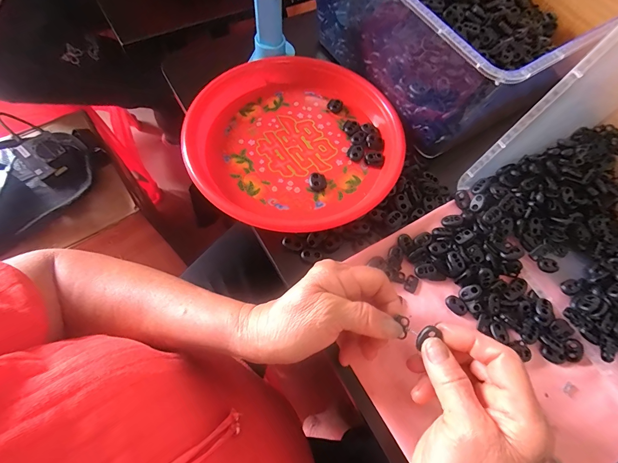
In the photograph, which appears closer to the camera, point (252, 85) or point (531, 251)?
point (531, 251)

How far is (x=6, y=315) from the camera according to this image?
0.729 ft

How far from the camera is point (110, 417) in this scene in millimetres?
194

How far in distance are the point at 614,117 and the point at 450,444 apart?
1.195 feet

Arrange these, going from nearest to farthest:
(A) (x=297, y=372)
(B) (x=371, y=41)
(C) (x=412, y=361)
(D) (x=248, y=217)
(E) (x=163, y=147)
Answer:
1. (C) (x=412, y=361)
2. (D) (x=248, y=217)
3. (B) (x=371, y=41)
4. (A) (x=297, y=372)
5. (E) (x=163, y=147)

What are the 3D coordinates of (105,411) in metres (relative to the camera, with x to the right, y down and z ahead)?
(-0.123, 0.109, 0.194)

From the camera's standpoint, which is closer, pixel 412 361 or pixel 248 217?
pixel 412 361

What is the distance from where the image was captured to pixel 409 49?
33.9 centimetres

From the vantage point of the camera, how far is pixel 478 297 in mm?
316

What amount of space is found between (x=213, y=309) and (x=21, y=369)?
12.1 cm

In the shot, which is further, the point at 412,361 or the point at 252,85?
the point at 252,85

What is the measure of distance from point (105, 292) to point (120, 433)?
0.439 feet

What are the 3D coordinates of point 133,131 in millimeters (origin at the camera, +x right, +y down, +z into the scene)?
(-648, -369, 1191)

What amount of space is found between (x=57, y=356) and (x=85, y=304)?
2.97 inches

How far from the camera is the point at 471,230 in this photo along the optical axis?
334 mm

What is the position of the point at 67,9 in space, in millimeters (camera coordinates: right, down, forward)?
(-424, -391, 566)

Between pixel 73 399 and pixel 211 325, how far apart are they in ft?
0.32

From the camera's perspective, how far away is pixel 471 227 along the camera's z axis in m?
0.34

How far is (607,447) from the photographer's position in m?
0.28

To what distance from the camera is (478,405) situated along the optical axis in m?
0.20

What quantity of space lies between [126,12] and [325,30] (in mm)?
416

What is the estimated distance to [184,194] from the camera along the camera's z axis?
1.16m

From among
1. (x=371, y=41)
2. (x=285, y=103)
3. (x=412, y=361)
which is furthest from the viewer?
(x=285, y=103)
